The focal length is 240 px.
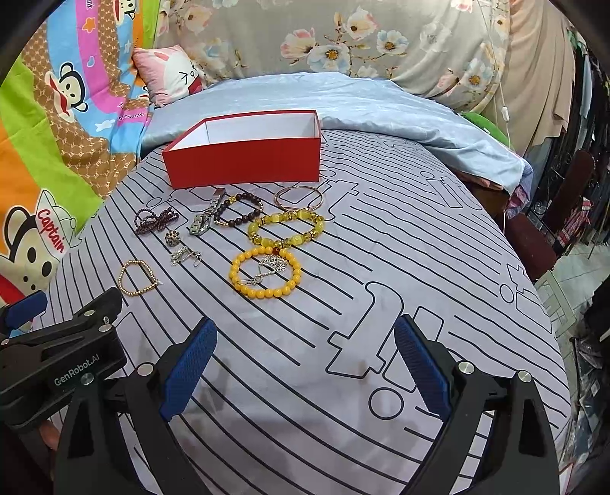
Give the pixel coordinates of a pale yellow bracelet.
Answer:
(286, 229)

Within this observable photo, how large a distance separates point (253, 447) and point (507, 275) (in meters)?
0.312

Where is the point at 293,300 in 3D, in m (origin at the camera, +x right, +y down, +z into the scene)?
(-0.011, 0.037, 0.197)

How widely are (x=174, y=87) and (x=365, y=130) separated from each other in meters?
0.877

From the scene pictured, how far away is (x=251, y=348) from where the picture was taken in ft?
0.543

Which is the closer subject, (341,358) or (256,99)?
(341,358)

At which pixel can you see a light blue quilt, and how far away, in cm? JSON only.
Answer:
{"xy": [343, 99], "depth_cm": 62.7}

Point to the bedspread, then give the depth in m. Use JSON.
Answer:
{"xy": [381, 267], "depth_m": 0.221}

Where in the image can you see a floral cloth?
(362,38)

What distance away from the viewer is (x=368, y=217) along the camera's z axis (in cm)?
27.0

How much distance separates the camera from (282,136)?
0.431 m

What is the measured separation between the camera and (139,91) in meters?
0.580

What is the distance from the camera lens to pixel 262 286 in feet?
0.676

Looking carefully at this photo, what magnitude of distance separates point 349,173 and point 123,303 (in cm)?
34.3

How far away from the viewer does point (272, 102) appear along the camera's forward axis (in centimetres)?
56.3

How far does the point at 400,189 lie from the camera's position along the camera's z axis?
1.031ft

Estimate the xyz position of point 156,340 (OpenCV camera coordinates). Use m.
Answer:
(-0.128, 0.072, 0.163)

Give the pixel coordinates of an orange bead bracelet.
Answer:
(265, 272)

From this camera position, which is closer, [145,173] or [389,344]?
[389,344]

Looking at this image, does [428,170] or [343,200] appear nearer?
[343,200]

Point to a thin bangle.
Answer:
(299, 198)

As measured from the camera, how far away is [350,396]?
0.463 feet

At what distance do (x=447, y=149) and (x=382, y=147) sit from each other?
0.727 ft
